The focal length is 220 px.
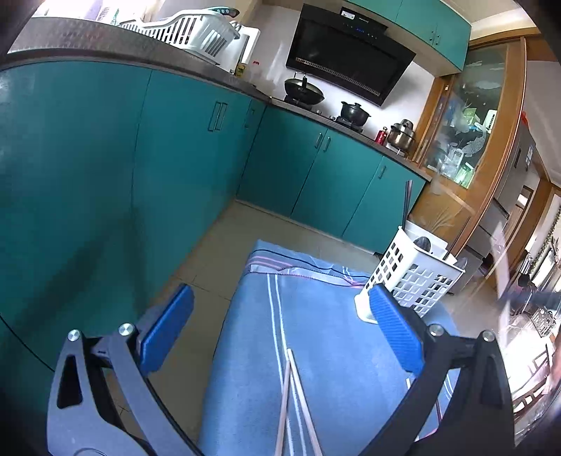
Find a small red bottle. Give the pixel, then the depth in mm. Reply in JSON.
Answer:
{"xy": [382, 135], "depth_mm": 1621}

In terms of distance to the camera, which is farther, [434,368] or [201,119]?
[201,119]

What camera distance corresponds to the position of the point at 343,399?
0.186 m

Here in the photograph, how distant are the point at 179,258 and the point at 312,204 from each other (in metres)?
0.999

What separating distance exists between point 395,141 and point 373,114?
0.310 m

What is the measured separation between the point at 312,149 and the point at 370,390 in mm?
1345

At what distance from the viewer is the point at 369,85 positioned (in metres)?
1.412

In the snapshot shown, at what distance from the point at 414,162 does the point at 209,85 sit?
179.3cm

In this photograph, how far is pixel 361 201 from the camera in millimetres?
1464

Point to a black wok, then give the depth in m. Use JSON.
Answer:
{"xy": [303, 91], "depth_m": 1.296}

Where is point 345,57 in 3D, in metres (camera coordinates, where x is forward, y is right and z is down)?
(1.271, 0.512, -1.282)

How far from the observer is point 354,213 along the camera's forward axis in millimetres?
1514

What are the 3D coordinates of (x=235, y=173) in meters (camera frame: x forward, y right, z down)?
(1.224, -0.262, -0.286)

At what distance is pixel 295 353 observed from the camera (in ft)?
0.758

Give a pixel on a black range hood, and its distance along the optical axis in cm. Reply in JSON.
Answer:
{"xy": [346, 52], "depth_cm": 122.8}

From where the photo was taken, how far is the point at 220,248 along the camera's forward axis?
42.81 inches

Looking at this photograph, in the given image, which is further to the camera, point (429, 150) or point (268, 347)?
point (429, 150)

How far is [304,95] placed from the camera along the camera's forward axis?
133.1cm

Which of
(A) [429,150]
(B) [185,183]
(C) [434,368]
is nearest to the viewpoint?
(C) [434,368]

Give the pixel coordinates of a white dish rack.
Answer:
(189,31)

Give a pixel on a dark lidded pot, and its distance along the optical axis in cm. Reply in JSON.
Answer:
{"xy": [354, 113], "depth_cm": 138.1}

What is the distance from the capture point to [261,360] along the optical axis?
0.209 m

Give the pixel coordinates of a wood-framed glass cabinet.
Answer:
(466, 116)
